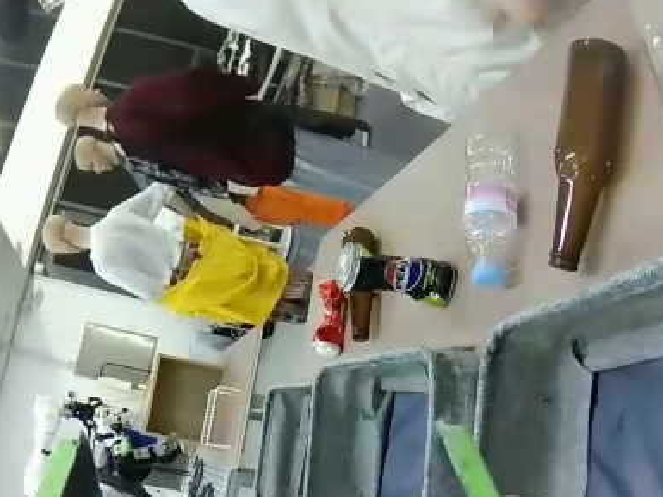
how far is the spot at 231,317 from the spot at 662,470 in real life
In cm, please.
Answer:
234.3 centimeters
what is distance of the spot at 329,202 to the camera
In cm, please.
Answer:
280.6 centimeters
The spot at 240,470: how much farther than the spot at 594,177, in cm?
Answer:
180.0 centimeters
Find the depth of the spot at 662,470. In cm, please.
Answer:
35.6 centimeters
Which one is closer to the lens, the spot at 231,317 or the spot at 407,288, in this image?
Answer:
the spot at 407,288
